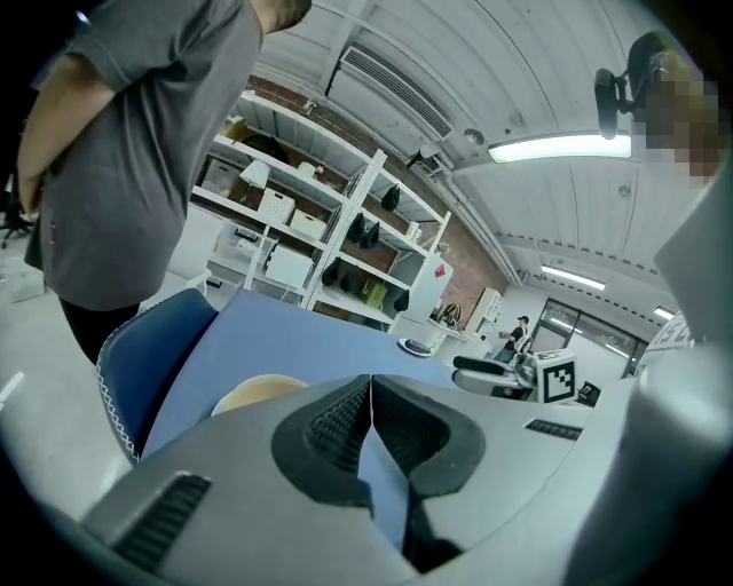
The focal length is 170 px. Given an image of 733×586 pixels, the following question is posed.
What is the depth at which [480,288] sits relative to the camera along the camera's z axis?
136.30 inches

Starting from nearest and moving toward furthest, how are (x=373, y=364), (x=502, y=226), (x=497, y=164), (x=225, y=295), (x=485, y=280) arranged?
(x=373, y=364)
(x=225, y=295)
(x=497, y=164)
(x=502, y=226)
(x=485, y=280)

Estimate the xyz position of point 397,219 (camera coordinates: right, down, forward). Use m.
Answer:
(0.409, -0.959, 2.197)

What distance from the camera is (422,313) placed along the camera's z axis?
206.8cm

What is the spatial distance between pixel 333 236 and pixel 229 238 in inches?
31.01

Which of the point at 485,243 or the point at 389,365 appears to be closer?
the point at 389,365

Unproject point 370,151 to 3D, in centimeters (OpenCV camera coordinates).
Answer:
(3.9, -172.6, 180.2)

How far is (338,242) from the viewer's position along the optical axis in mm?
1389

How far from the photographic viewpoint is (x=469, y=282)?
3.221 m

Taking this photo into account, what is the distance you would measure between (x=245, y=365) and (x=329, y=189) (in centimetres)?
134.4

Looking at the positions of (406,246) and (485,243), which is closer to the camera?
(406,246)

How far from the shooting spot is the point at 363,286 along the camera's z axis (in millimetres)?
2208

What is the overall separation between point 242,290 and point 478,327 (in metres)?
4.189

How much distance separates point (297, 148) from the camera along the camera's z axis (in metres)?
1.442

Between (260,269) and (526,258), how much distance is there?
4.748 m

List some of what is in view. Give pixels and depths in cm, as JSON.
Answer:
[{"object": "bowl", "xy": [258, 395], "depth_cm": 16.7}]

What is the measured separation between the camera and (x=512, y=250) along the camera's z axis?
3.118m

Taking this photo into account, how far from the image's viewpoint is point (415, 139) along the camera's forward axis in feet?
4.945
